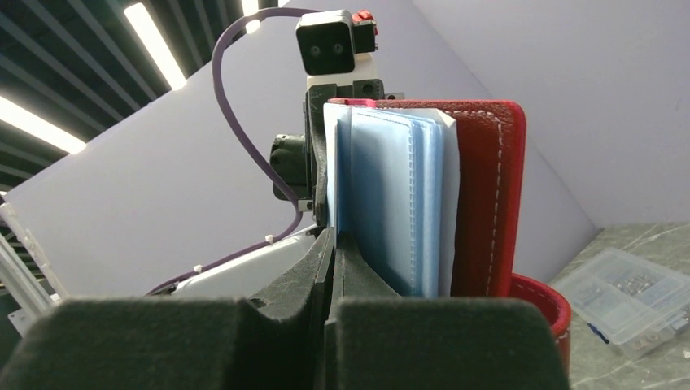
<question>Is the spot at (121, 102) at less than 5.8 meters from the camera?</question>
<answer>Yes.</answer>
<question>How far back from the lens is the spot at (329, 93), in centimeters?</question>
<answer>About 25.6 centimeters.</answer>
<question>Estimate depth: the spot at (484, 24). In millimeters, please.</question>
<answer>About 722 millimeters.</answer>
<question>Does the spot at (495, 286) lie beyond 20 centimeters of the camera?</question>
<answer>No.</answer>
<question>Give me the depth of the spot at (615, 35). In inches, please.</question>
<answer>About 20.6 inches.</answer>
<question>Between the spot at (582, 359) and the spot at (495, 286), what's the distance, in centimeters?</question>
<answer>About 58.5 centimeters.</answer>
